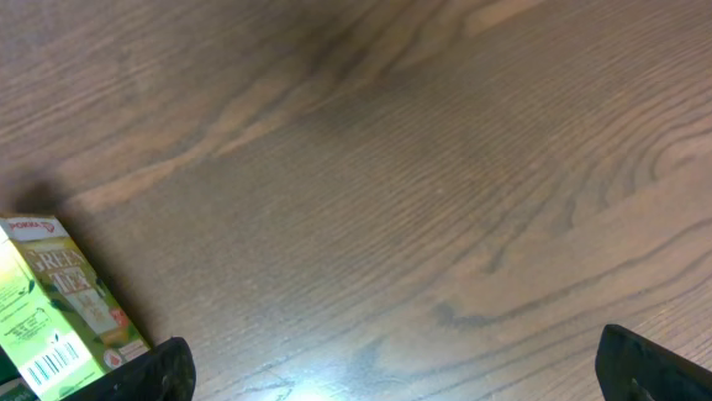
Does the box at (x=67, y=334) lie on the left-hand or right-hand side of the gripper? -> Left.
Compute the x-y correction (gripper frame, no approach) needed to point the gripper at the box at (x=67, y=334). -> 190 millimetres to the left, 89 millimetres down.
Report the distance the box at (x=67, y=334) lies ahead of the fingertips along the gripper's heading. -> 112 millimetres.
